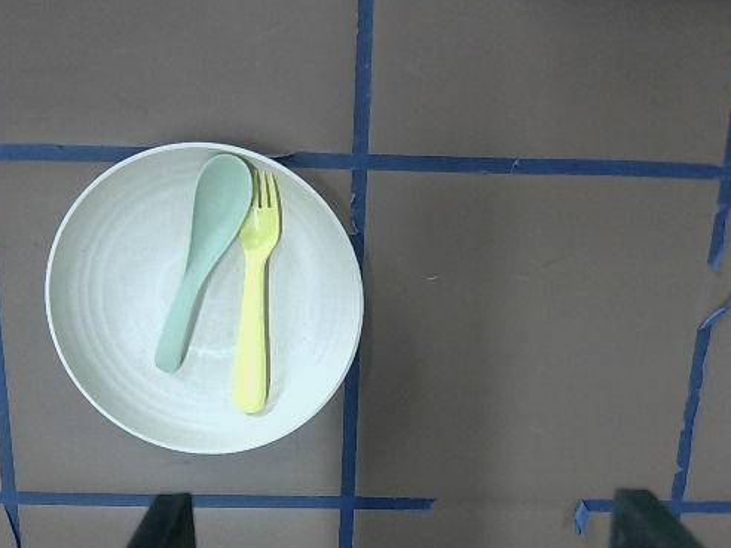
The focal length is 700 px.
Would you say the plate is wider than 300 mm?
no
Camera distance of the plate?
The depth is 449 mm.
